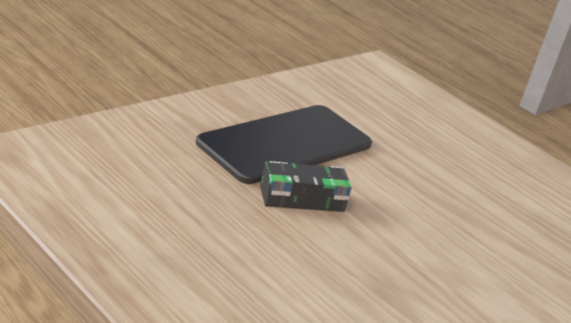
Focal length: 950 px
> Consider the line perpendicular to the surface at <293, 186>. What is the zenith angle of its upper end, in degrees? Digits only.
89
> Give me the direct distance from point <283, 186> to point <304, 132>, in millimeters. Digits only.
122
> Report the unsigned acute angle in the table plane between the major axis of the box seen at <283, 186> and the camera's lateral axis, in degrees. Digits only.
10
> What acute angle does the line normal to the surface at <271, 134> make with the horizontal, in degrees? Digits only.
90
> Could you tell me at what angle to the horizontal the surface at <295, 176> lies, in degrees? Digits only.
0
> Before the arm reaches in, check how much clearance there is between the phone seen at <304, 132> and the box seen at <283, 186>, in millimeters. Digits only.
5
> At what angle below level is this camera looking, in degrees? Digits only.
31
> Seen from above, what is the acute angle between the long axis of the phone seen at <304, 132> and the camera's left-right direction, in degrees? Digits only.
41
